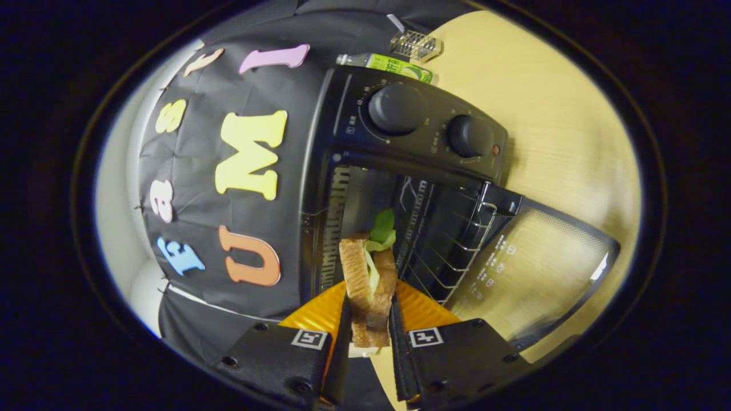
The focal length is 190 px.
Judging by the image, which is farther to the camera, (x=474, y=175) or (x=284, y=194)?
(x=284, y=194)

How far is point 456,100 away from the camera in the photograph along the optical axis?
0.099 meters

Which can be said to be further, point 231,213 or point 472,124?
point 231,213

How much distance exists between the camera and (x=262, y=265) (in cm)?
67.8

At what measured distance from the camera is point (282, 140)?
550mm

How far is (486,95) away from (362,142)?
213mm

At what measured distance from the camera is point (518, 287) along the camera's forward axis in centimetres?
12.6

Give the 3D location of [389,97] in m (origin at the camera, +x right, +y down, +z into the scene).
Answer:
(0.010, -0.074, 0.085)

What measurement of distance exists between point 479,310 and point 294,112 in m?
0.749

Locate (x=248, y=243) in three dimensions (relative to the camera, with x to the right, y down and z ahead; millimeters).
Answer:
(-507, 145, 649)

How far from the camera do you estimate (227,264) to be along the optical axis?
66.6 cm

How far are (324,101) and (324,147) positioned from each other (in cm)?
3.3

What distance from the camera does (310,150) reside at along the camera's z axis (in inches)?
3.83

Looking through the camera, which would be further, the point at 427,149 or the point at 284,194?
the point at 284,194

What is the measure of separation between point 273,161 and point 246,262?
20.17 inches

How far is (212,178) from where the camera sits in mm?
560

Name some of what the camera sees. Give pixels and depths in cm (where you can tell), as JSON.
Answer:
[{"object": "wooden table", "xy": [559, 114]}, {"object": "small clear container", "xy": [417, 45]}, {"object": "toaster oven", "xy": [400, 171], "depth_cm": 11.7}, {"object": "oven door", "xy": [537, 268]}, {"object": "bottle", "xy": [394, 65]}, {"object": "wire rack", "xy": [451, 245]}]

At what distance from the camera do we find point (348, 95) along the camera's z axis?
0.289 ft
